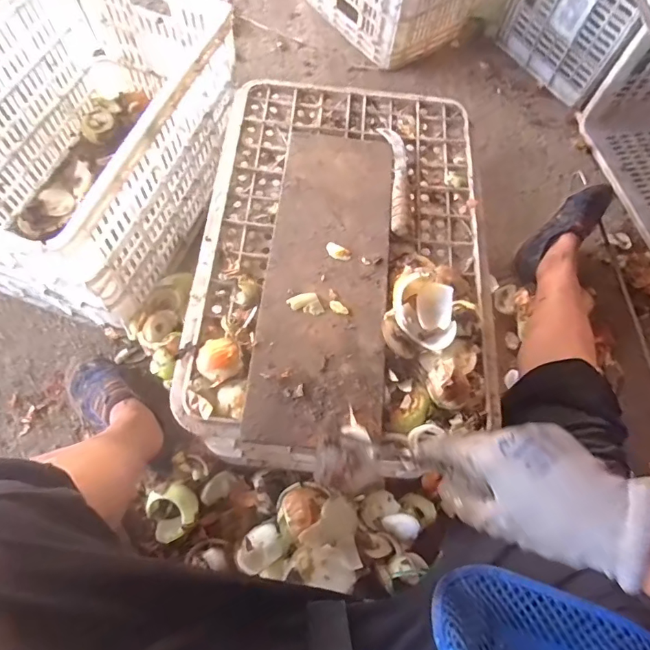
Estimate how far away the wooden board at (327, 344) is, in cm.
51.4
